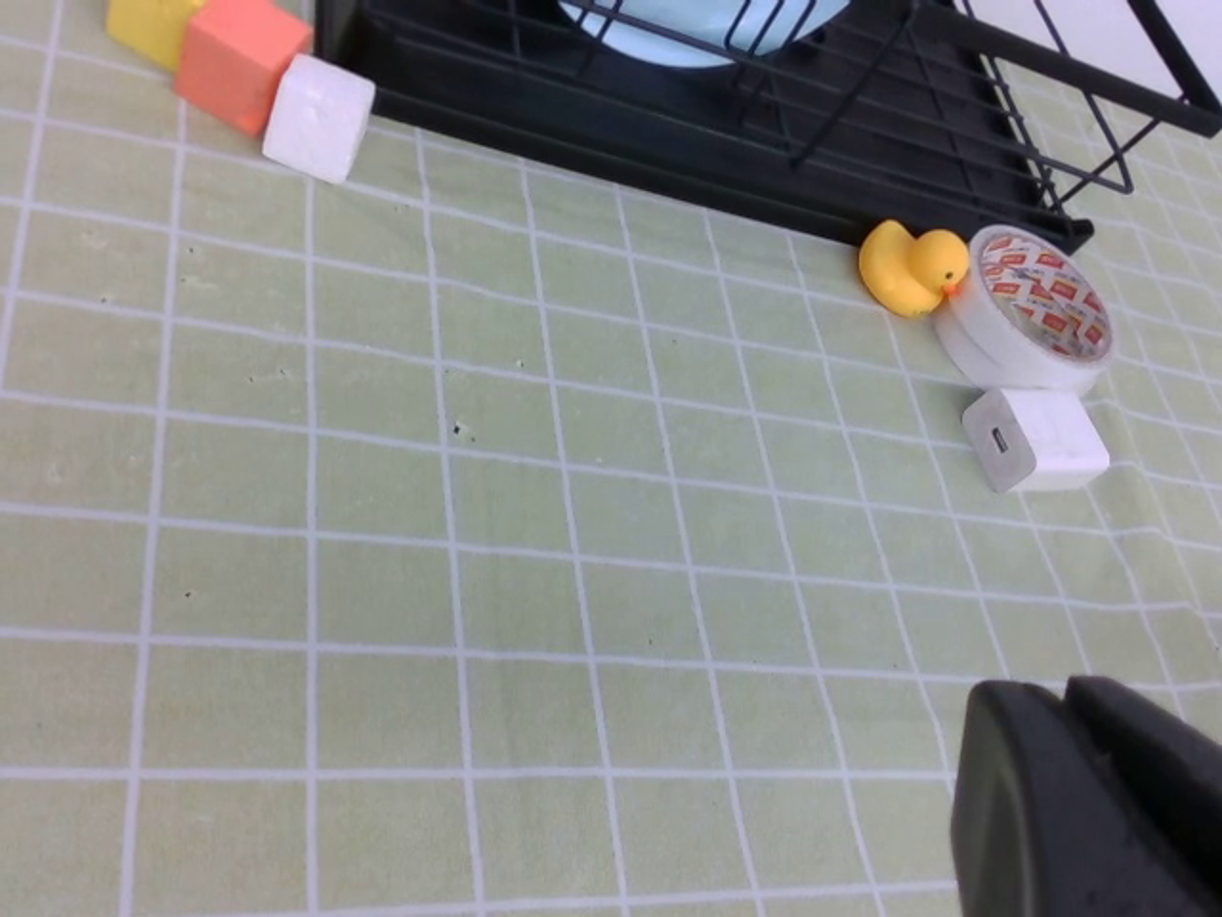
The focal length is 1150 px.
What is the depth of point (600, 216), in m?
0.530
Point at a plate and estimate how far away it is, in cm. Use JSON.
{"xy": [625, 39], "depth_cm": 58.3}
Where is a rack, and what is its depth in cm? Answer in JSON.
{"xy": [884, 113], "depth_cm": 67.5}
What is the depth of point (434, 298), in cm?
46.0
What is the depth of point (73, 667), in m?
0.325
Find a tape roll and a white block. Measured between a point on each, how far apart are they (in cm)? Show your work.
Tape roll: at (1024, 323), depth ≈ 60.4 cm
White block: at (325, 104), depth ≈ 45.0 cm
Difference across the image ≈ 33.3 cm
Depth difference = 60.4 - 45.0 = 15.4 cm
Total distance = √(difference across the image² + depth difference²) = √(33.3² + 15.4²) = 36.7 cm
